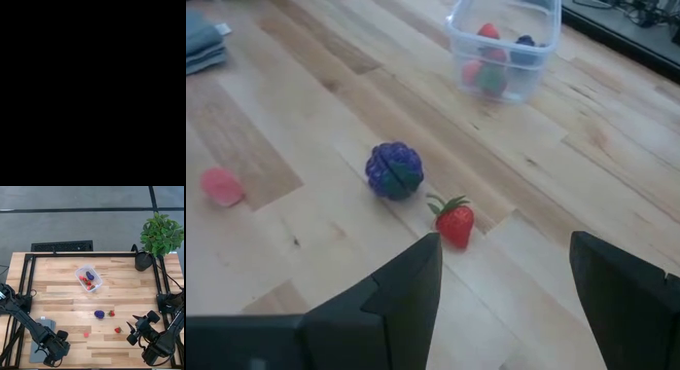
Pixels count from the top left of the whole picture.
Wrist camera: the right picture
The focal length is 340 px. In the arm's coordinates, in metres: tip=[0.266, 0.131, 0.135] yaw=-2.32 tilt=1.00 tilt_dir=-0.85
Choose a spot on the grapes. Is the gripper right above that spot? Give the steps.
Grapes: pixel (394, 169)
Where the gripper would land: (457, 344)
Offset right in the image ≈ -0.059 m
Offset up in the image ≈ 0.123 m
Image right, in the arm's axes = (cos(yaw), sin(yaw)) = (cos(-2.32), sin(-2.32)) = (-0.681, -0.732)
Image up, in the arm's axes = (-sin(yaw), cos(yaw)) = (0.732, -0.681)
Move = offset right * image right + offset up * image up = -0.059 * (-0.681, -0.732) + 0.123 * (0.732, -0.681) = (0.130, -0.041) m
Target = tip + move = (0.266, 0.131) + (0.130, -0.041) = (0.396, 0.090) m
Length of the move = sqrt(0.130^2 + (-0.041)^2) = 0.136 m
Lined up (within 0.02 m)? 0.136 >= 0.02, so no
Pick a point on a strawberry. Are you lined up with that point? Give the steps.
Strawberry: pixel (454, 223)
Where the gripper would land: (457, 344)
Offset right in the image ≈ -0.006 m
Offset up in the image ≈ 0.086 m
Image right, in the arm's axes = (cos(yaw), sin(yaw)) = (cos(-2.32), sin(-2.32)) = (-0.681, -0.732)
Image up, in the arm's axes = (-sin(yaw), cos(yaw)) = (0.732, -0.681)
Move = offset right * image right + offset up * image up = -0.006 * (-0.681, -0.732) + 0.086 * (0.732, -0.681) = (0.067, -0.054) m
Target = tip + move = (0.266, 0.131) + (0.067, -0.054) = (0.333, 0.077) m
Length of the move = sqrt(0.067^2 + (-0.054)^2) = 0.086 m
Lined up (within 0.02 m)? 0.086 >= 0.02, so no
